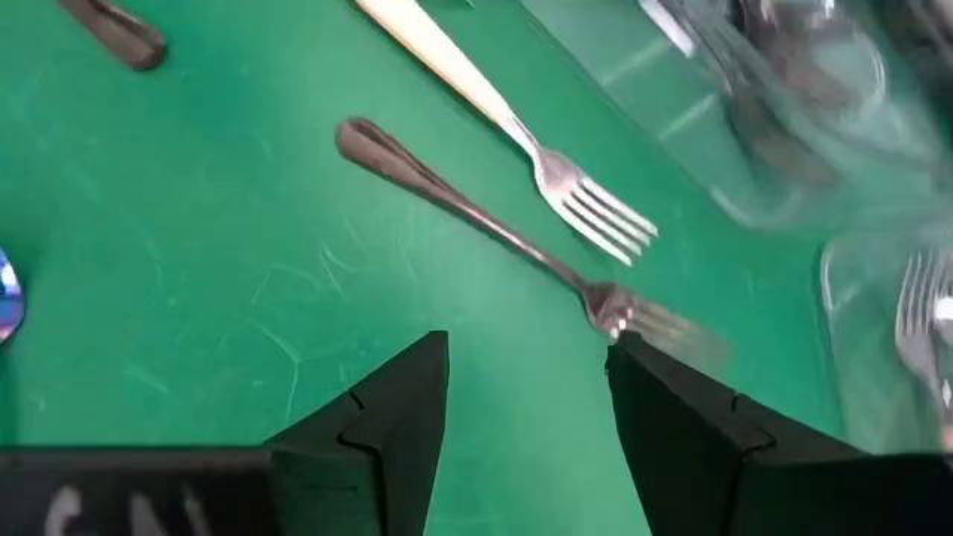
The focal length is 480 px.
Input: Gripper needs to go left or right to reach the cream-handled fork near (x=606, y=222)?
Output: Right
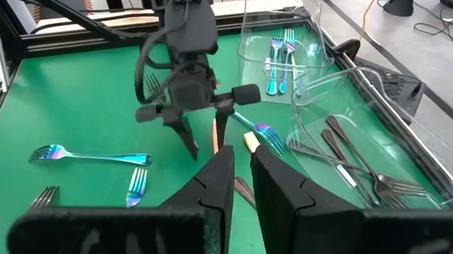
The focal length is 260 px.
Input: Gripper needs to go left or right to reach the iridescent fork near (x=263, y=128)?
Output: Right
